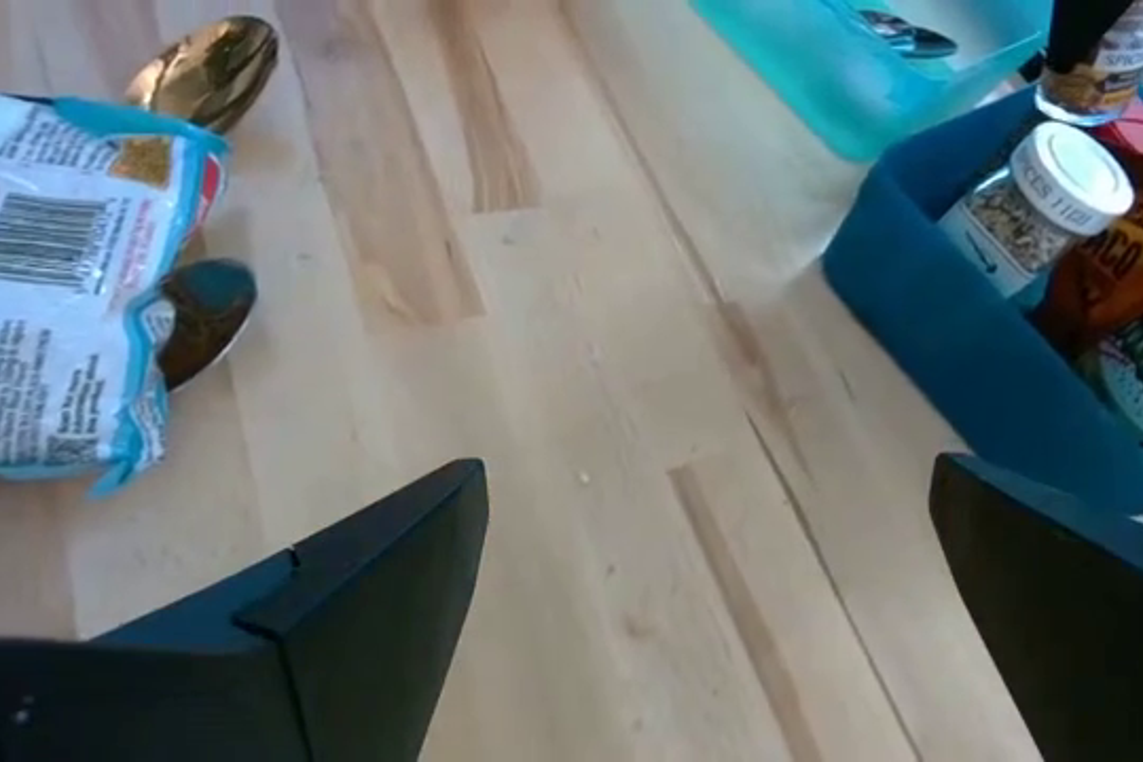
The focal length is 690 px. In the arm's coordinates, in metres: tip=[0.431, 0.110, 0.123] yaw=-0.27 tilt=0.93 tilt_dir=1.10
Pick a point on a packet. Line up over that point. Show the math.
Packet: pixel (102, 170)
Going straight down, the gripper lands at: (587, 643)
Offset right in the picture: about -0.157 m
Offset up in the picture: about 0.110 m
Picture right, in the arm's axes = (cos(yaw), sin(yaw)) = (cos(-0.27), sin(-0.27)) = (0.964, -0.267)
Picture up, in the arm's axes = (-sin(yaw), cos(yaw)) = (0.267, 0.964)
Move = offset right * picture right + offset up * picture up = -0.157 * (0.964, -0.267) + 0.110 * (0.267, 0.964) = (-0.122, 0.148) m
New position = tip + move = (0.431, 0.110) + (-0.122, 0.148) = (0.309, 0.258) m
Length of the move = sqrt((-0.122)^2 + 0.148^2) = 0.192 m
Lined up to begin with (within 0.02 m)? 0.192 >= 0.02, so no
